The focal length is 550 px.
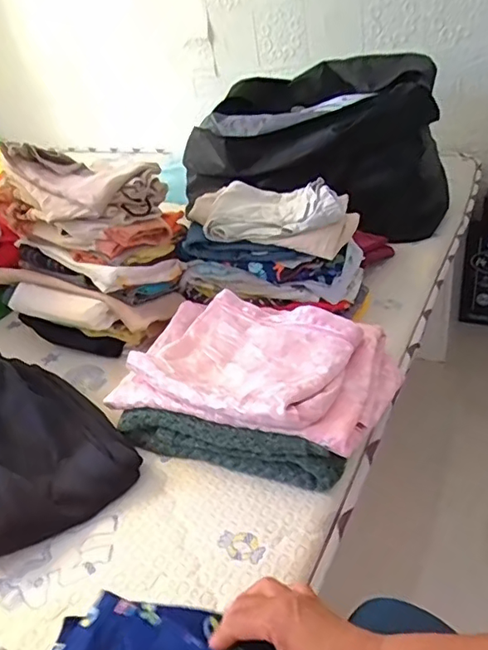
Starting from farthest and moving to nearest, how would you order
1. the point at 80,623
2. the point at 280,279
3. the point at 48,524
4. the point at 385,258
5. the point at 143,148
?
the point at 143,148, the point at 385,258, the point at 280,279, the point at 48,524, the point at 80,623

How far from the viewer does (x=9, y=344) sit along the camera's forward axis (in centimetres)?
98.8

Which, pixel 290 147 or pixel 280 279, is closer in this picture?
pixel 280 279

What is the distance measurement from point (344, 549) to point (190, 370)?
1.091 meters

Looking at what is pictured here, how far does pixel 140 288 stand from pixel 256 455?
0.381 m

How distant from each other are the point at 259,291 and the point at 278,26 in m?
1.181

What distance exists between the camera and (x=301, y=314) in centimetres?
74.2

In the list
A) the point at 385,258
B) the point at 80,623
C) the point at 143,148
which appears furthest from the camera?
the point at 143,148

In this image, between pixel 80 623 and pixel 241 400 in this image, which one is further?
pixel 241 400

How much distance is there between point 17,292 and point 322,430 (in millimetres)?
608

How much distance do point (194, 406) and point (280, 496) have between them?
0.467 ft

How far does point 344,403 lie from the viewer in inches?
25.26

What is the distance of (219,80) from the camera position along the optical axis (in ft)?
6.161

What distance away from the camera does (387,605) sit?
530 millimetres

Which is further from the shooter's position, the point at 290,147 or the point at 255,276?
the point at 290,147

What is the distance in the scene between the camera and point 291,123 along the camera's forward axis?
112.6 centimetres

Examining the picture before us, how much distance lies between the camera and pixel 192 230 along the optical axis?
0.900 meters

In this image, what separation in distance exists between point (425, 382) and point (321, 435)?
3.553ft

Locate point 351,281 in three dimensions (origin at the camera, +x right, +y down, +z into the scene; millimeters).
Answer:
(183, -74, 931)

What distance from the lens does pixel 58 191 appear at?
0.849 metres

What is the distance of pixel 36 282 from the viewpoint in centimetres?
92.7

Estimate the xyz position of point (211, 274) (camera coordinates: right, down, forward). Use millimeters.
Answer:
(-54, -85, 913)

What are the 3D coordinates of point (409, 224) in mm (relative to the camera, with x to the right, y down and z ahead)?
(358, -218, 1183)
